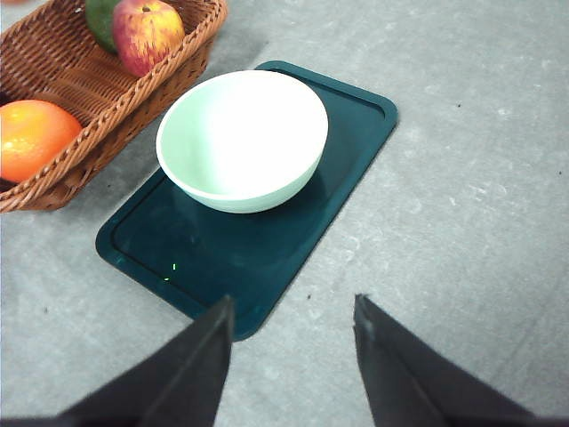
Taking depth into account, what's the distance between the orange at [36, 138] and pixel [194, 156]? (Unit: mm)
It comes to 123 mm.

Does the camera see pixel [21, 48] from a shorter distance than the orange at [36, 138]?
no

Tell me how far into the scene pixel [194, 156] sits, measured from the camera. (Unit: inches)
The camera is 13.5 in from pixel [194, 156].

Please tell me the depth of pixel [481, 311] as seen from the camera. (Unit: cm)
28.8 cm, roughly.

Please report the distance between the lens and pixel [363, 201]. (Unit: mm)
Somewhere near 344 mm.

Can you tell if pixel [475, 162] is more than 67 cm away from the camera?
no

